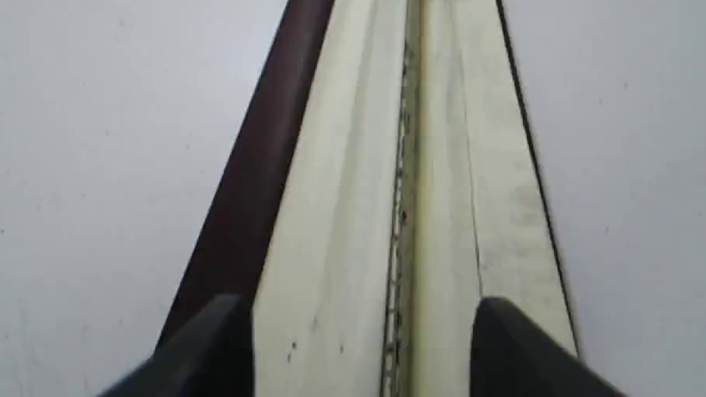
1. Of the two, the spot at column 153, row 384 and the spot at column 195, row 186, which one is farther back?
The spot at column 195, row 186, I'd say.
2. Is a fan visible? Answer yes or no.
Yes.
